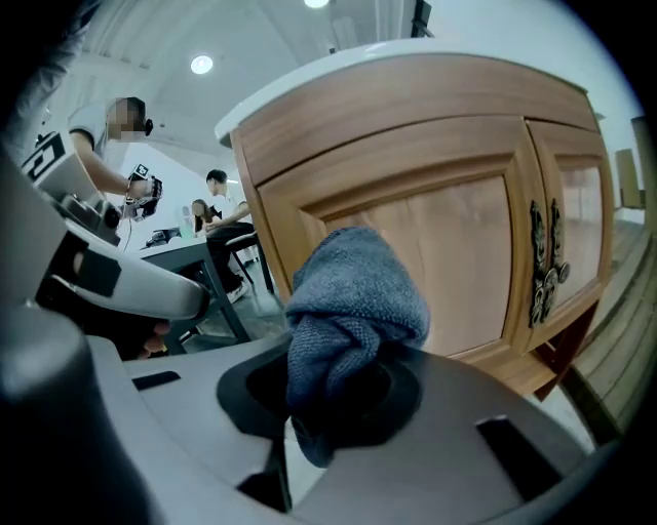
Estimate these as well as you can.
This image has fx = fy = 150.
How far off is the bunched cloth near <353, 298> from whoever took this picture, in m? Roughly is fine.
Estimated at 0.05 m.
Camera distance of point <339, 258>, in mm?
Roughly 66 mm from the viewpoint.
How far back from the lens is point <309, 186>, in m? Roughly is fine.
Roughly 0.12 m.
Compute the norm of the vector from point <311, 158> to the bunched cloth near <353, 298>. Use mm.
They're about 113 mm apart.
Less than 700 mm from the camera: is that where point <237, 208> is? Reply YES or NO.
NO
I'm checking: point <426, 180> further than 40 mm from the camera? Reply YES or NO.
YES
